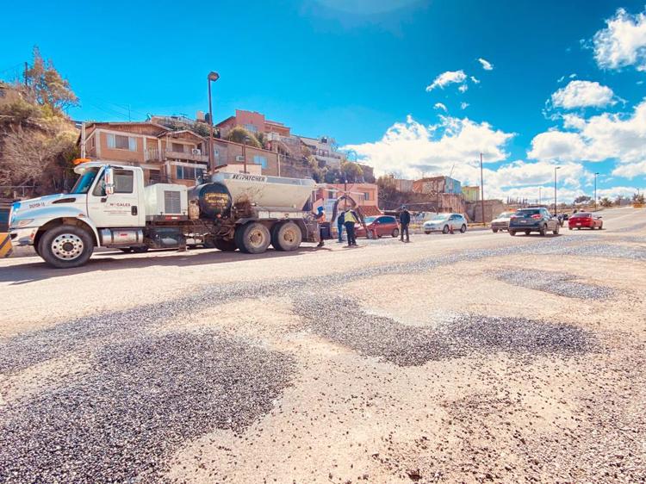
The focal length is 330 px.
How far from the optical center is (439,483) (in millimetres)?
1555

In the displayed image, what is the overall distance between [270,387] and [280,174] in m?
47.8

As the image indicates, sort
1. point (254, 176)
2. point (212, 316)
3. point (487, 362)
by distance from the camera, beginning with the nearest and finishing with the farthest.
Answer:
point (487, 362) < point (212, 316) < point (254, 176)

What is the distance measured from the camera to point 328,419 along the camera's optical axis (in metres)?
2.05

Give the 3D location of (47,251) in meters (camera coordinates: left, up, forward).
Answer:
(6.62, -0.24, 8.05)

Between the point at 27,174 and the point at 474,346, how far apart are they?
35.9 m

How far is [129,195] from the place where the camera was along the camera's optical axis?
957cm

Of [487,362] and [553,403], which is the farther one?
[487,362]

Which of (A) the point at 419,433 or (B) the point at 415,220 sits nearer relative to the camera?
(A) the point at 419,433

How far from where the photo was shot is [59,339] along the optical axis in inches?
130

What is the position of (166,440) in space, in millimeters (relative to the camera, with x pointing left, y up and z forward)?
(847, -1076, 1813)

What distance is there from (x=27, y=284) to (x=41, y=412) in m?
5.53

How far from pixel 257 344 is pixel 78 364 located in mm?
1449

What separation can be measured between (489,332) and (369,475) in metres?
2.45

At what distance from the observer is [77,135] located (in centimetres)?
3312

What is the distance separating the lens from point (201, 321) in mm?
3824

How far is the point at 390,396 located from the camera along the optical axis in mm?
2303

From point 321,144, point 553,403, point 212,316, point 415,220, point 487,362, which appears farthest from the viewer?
point 321,144

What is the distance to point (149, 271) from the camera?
24.6ft

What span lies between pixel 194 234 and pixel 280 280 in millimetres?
6013

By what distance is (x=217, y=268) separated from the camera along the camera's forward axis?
316 inches

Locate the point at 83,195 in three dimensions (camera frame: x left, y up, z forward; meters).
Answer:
(6.34, 1.25, 8.88)

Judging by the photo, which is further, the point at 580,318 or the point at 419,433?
the point at 580,318
